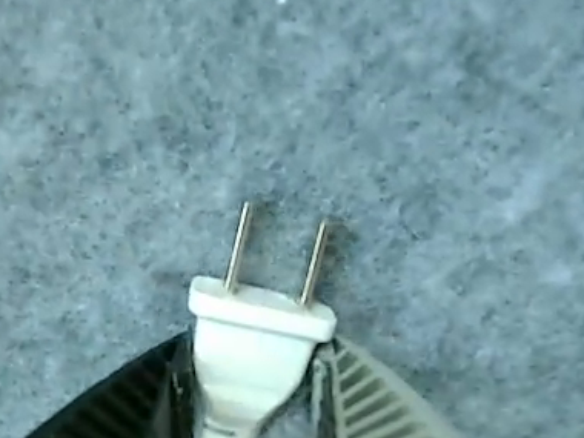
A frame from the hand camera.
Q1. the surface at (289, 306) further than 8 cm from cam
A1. yes

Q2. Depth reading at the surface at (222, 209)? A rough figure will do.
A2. roughly 12 cm

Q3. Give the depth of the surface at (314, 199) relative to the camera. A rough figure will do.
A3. roughly 12 cm

